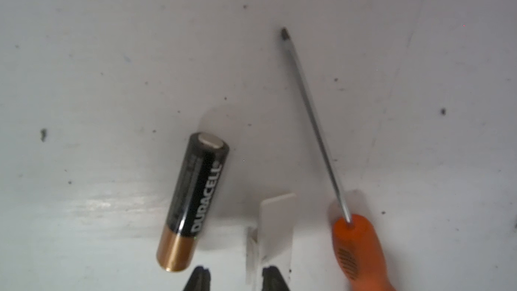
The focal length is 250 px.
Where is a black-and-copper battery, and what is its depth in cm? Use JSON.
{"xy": [205, 154], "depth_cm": 8.0}
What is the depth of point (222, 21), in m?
0.082
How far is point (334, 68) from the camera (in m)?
0.090
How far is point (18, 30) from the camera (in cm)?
7.7
